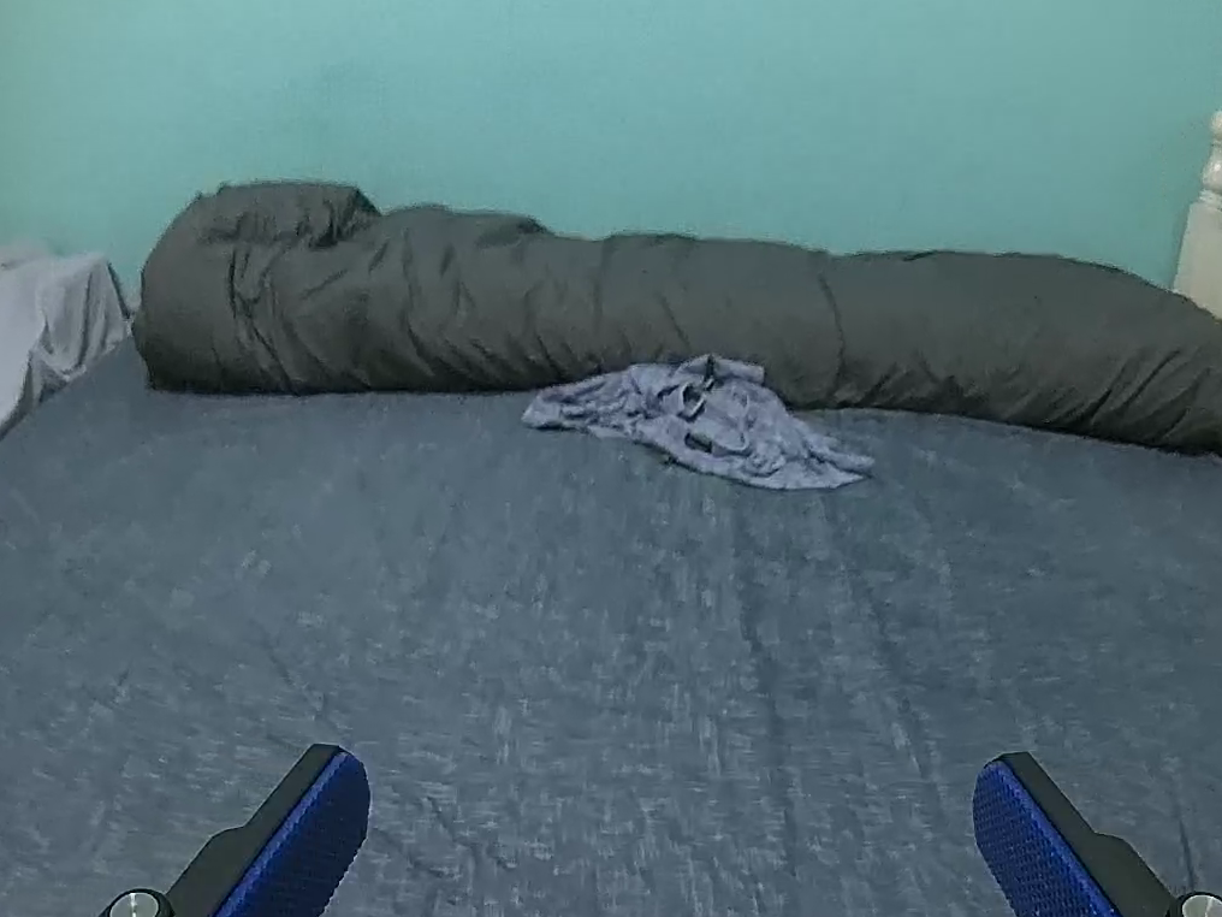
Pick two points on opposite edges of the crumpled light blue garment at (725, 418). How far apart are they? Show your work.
Actual span ~ 35.5 cm
Edge pixels: (580, 380), (871, 457)
Apparent span = sqrt((871 - 580)**2 + (457 - 380)**2) = 301 px
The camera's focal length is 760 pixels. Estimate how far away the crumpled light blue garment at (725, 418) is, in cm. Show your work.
Depth = focal length * actual span / apparent span = 760 * 35.5 / 301 = 89.6 cm
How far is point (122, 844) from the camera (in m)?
0.352
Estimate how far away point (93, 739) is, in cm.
40.7
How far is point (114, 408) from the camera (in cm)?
80.4
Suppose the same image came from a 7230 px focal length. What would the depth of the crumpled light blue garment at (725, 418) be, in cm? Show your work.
Depth = focal length * actual span / apparent span = 7230 * 35.5 / 301 = 852.7 cm
